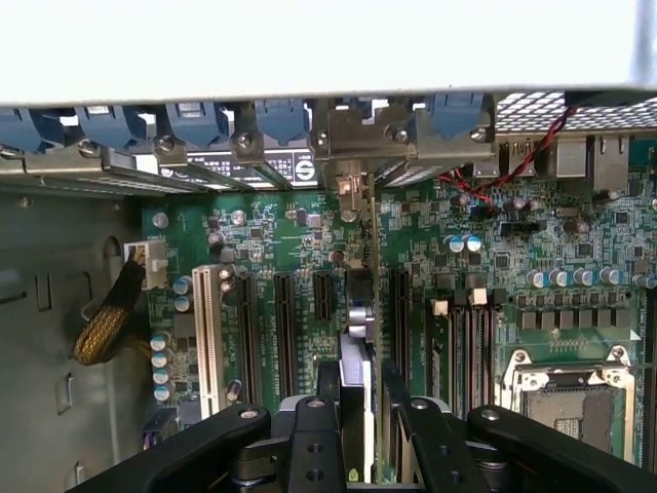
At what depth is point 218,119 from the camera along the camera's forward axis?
93 mm

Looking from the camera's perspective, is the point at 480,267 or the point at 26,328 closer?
the point at 26,328

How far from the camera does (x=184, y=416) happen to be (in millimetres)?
219

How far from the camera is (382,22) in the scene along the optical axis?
62 millimetres

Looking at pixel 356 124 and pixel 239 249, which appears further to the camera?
pixel 239 249

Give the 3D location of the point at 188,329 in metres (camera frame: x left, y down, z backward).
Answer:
(0.075, 0.042, -0.216)

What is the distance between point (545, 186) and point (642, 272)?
0.074 metres

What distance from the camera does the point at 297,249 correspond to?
21.7cm

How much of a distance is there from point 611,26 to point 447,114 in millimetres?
34

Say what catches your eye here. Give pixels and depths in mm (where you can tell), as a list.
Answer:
- green board (288,240): 217 mm
- gpu (355,359)

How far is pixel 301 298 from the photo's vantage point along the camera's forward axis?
21.9 cm

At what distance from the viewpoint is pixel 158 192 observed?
192 mm

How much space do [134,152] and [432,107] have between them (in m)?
0.076

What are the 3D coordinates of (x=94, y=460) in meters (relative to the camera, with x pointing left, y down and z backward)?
(0.104, 0.093, -0.178)

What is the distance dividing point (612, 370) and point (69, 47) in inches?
10.70

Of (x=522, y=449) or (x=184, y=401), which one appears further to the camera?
(x=184, y=401)

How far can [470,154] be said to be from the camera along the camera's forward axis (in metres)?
0.107

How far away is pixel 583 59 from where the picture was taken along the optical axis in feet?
0.208
